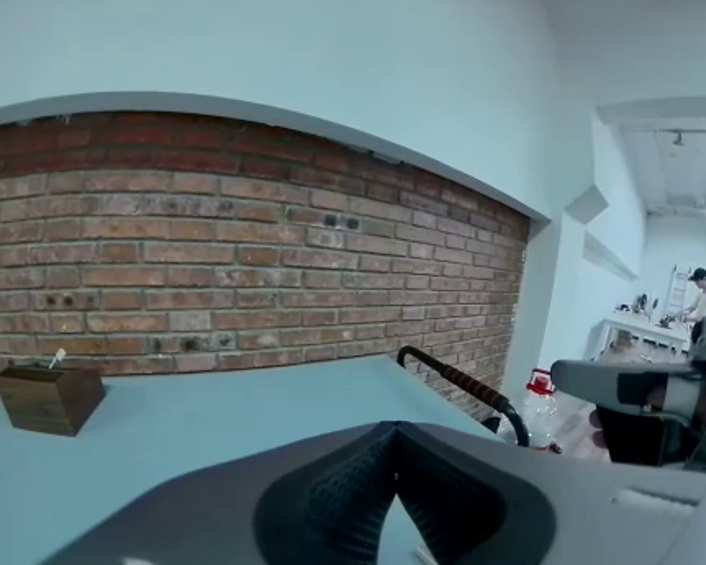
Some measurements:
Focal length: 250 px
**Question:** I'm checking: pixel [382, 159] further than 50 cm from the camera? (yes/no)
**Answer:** yes

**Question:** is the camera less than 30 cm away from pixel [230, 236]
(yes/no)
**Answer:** no

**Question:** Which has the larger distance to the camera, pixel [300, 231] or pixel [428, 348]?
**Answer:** pixel [428, 348]

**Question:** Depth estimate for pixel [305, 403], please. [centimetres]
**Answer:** 54.4 cm

